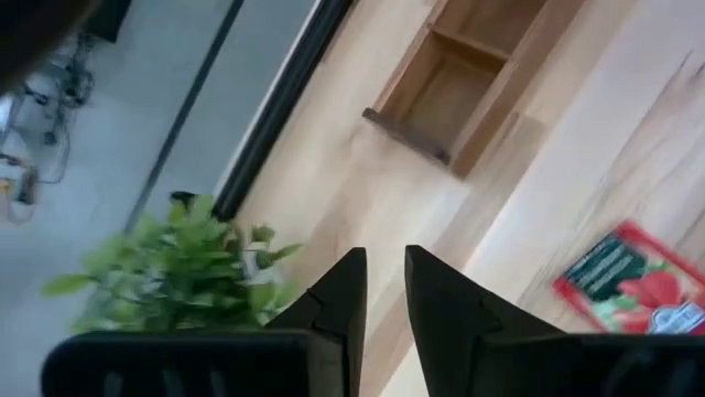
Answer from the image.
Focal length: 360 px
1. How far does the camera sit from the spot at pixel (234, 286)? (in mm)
Approximately 257mm
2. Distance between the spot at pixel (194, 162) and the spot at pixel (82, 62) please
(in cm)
Approximately 140.7cm
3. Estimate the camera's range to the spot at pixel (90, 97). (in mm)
Approximately 2241mm
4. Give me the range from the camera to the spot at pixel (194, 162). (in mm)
Approximately 1706mm
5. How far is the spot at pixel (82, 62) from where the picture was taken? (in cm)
Approximately 232.8cm
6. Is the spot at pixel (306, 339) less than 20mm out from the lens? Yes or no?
No
